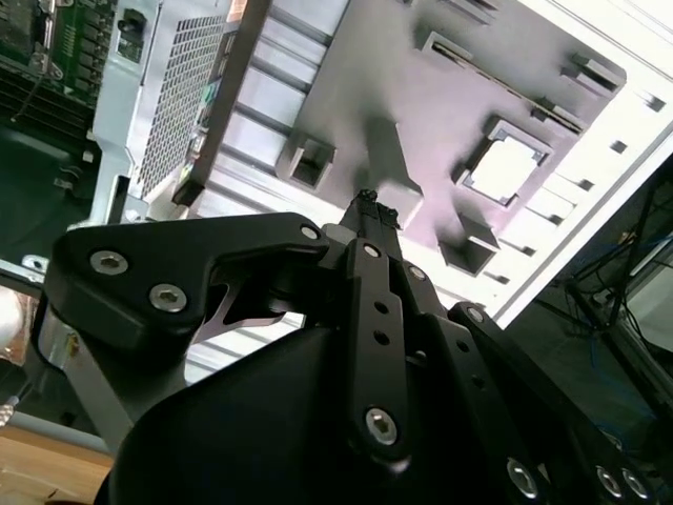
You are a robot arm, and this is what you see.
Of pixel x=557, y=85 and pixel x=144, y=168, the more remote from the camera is pixel x=557, y=85.
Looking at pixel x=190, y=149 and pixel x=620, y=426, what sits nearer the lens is pixel x=190, y=149.
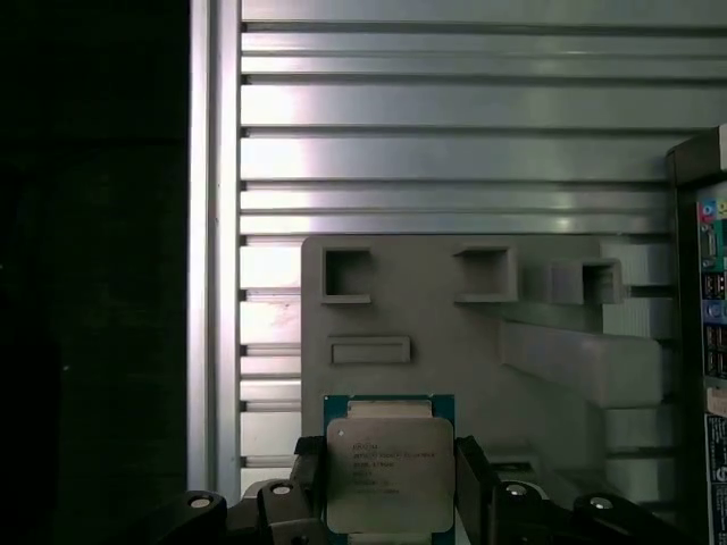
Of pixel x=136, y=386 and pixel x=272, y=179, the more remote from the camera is pixel x=136, y=386.
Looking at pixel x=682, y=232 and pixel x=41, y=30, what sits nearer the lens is pixel x=682, y=232.
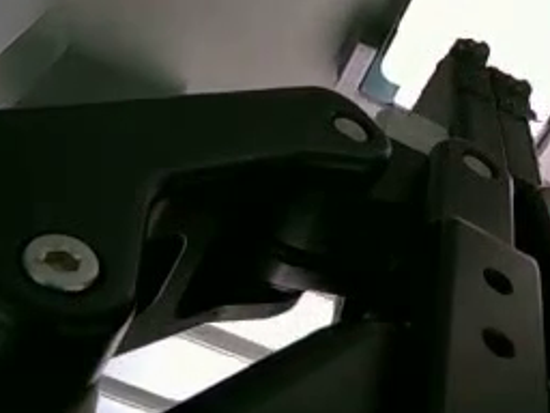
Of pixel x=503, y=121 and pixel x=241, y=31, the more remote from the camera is pixel x=241, y=31.
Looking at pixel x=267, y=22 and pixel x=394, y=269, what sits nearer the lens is pixel x=394, y=269.
